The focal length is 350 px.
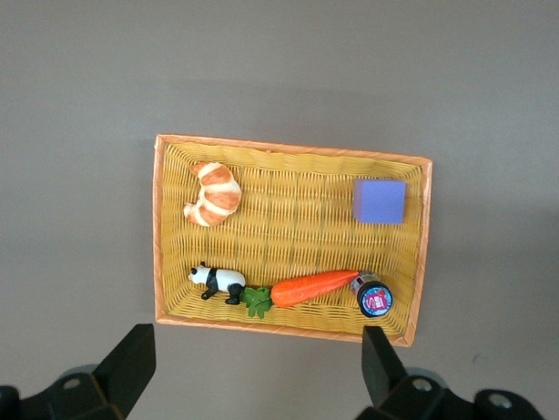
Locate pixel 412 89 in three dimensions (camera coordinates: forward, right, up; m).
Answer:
(0.548, 0.208, 0.187)

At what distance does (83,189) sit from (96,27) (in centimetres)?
25.4

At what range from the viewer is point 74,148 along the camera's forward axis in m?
0.57

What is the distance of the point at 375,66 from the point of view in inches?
21.46

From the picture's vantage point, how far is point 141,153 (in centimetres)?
57.0

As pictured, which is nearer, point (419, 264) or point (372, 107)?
point (419, 264)

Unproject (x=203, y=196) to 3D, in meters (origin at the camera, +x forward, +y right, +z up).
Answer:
(0.533, -0.115, 0.021)

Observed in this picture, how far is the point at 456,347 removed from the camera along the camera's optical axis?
0.60m

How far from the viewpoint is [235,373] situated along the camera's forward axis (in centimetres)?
61.4

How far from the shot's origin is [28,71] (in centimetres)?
55.7

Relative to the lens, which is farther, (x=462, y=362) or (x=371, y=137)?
(x=462, y=362)

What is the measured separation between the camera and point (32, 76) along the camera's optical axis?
558 mm

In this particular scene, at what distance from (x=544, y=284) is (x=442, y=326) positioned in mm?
182

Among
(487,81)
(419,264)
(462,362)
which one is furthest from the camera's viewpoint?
(462,362)

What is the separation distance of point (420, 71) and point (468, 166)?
16.8 cm

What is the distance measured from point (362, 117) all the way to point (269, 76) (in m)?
0.16

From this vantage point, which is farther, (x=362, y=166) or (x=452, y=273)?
(x=452, y=273)

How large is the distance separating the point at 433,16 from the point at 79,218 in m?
0.65

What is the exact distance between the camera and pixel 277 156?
1.710 ft

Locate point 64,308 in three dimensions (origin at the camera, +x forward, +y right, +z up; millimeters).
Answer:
(605, -373, -170)

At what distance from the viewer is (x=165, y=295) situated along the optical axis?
0.54 m

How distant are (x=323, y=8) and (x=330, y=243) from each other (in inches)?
14.32

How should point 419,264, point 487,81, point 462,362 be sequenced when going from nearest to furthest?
point 419,264 → point 487,81 → point 462,362
